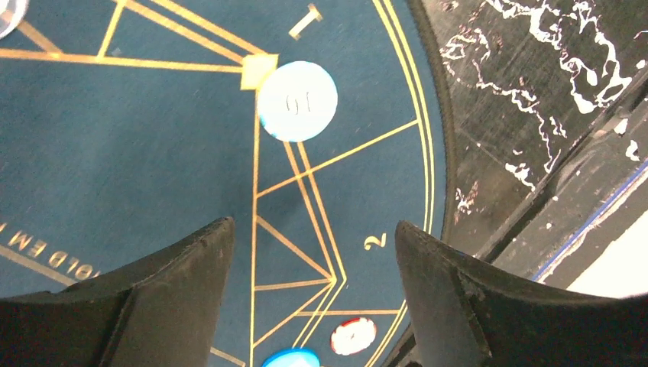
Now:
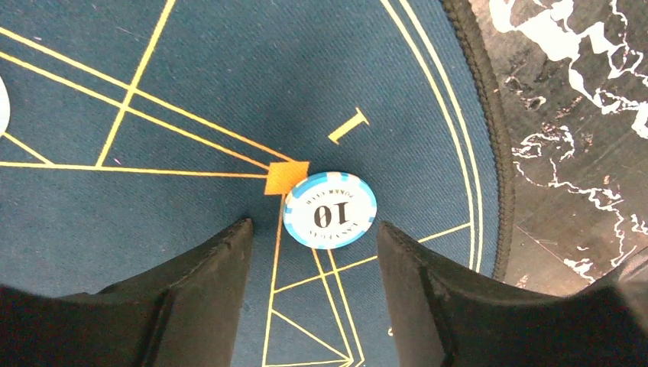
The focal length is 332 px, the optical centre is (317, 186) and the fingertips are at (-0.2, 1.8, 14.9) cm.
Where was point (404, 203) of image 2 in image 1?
[359, 99]
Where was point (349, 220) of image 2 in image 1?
[315, 109]
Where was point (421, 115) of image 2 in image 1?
[362, 12]
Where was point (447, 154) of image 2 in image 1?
[387, 50]
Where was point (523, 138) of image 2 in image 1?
[447, 40]
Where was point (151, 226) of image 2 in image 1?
[146, 121]
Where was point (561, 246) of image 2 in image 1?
[499, 150]
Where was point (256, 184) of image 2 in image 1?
[233, 78]
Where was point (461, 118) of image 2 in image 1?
[394, 15]
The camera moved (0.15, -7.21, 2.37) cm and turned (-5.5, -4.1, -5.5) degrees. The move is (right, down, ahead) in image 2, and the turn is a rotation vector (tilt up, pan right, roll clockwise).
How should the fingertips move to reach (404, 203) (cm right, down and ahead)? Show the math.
In image 1: (359, 99)
Lens distortion: small
Without the rotation = (359, 99) rotated by (5.5, 4.1, 5.5) degrees = (395, 68)
Disparity in y = 68 - 203 = -135 px
Pixels from centre = 68 - 186 = -118 px
Depth = (focal length × move down - pixels from centre × move ahead) / disparity = (332 × (-7.21) - (-118) × 2.37) / (-135) = (-2393.72 - (-279.66)) / (-135) = -2114.06 / (-135) = 15.7 cm
Right of the camera = (x - centre x) × depth / focal length = (404 - 317) × 15.7 / 332 = 4.1 cm
Down from the camera = (y - centre y) × depth / focal length = (203 - 186) × 15.7 / 332 = 0.8 cm
Offset = (right, down, depth) - fingertips = (4.1, 0.8, 15.7) - (-0.2, 1.8, 14.9) = (4.3, -1.0, 0.8) cm
Between the fingers? maybe
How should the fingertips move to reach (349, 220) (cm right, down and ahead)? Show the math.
In image 1: (315, 109)
Lens distortion: small
Without the rotation = (315, 109) rotated by (5.5, 4.1, 5.5) degrees = (348, 76)
Disparity in y = 76 - 220 = -144 px
Pixels from centre = 76 - 186 = -110 px
Depth = (focal length × move down - pixels from centre × move ahead) / disparity = (332 × (-7.21) - (-110) × 2.37) / (-144) = (-2393.72 - (-260.7)) / (-144) = -2133.02 / (-144) = 14.8 cm
Right of the camera = (x - centre x) × depth / focal length = (349 - 317) × 14.8 / 332 = 1.4 cm
Down from the camera = (y - centre y) × depth / focal length = (220 - 186) × 14.8 / 332 = 1.5 cm
Offset = (right, down, depth) - fingertips = (1.4, 1.5, 14.8) - (-0.2, 1.8, 14.9) = (1.6, -0.3, -0.1) cm
Between the fingers? yes
